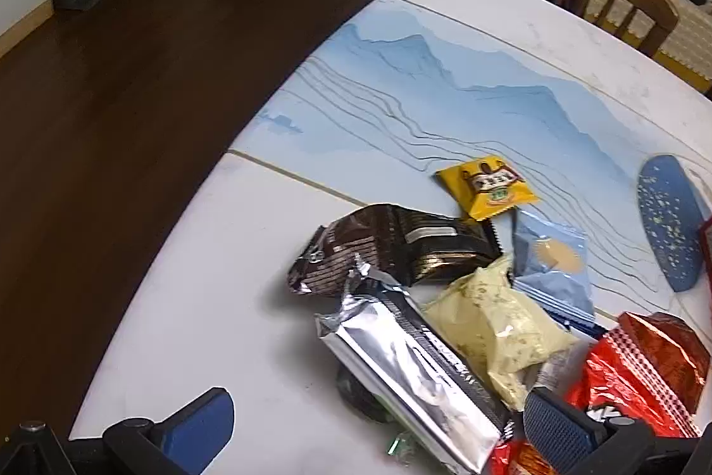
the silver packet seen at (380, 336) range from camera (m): 0.22
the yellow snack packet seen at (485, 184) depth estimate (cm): 31
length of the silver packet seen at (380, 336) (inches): 4
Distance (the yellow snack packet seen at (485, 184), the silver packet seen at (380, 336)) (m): 0.14
